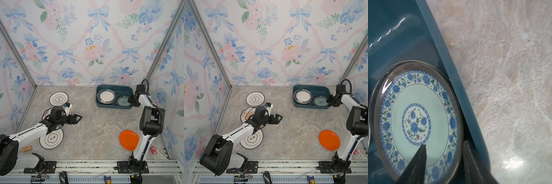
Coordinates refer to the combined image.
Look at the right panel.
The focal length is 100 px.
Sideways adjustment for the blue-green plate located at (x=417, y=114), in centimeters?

left 4.3

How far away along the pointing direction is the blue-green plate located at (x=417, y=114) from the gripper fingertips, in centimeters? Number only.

5.5

